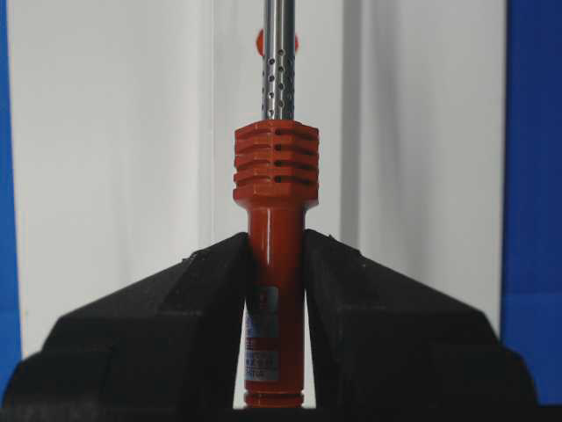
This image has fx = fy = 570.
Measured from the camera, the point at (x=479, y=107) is 10.9 inches away.
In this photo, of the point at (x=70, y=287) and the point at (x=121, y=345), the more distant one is the point at (x=70, y=287).
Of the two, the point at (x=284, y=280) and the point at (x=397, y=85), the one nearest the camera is the point at (x=284, y=280).
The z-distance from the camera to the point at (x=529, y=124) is 11.2 inches.
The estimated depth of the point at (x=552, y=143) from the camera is 11.3 inches.
